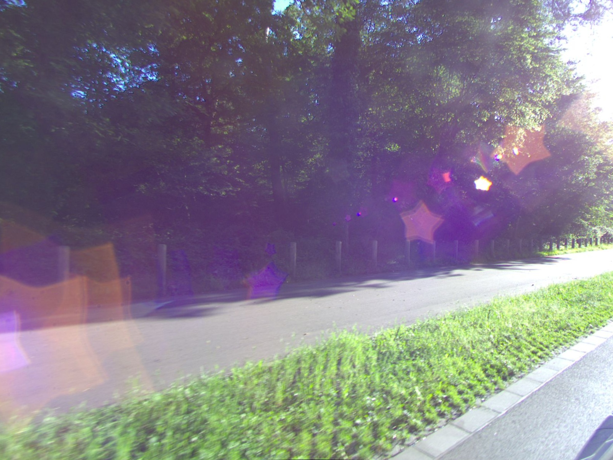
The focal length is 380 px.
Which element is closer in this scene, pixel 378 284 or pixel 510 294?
pixel 510 294

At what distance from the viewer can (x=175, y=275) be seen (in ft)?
27.8

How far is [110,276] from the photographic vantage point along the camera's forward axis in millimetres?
7890

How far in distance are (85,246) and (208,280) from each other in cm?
268

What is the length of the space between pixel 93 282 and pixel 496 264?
13116 mm

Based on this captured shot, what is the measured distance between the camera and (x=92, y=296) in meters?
6.66

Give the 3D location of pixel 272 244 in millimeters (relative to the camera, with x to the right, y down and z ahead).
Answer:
(-974, 403, 10913)

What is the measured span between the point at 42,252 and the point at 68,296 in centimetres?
181

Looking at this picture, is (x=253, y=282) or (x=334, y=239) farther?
(x=334, y=239)

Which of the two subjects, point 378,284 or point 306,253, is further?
point 306,253

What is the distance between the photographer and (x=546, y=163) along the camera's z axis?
1979cm

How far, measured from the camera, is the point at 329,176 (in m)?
12.1

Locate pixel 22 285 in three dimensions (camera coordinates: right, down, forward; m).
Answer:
(-4.95, 0.93, 6.77)

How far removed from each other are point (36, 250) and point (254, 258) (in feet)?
15.3

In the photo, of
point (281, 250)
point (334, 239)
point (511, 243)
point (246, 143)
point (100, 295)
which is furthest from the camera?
point (511, 243)

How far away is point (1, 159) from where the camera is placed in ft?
23.2

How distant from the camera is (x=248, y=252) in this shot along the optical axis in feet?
33.0

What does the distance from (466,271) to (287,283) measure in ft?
21.0

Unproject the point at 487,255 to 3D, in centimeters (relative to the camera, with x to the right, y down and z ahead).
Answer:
(809, 109, 1676)

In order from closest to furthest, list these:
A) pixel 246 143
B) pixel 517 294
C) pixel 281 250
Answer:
pixel 517 294, pixel 281 250, pixel 246 143

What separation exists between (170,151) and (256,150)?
6.08 m

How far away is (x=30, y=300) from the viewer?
20.6 ft

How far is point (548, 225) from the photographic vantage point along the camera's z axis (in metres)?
28.4
